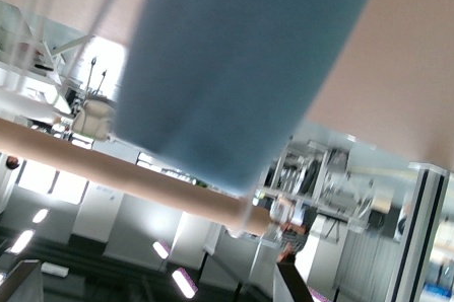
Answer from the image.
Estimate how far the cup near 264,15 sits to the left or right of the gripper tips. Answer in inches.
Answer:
1.3 inches right.
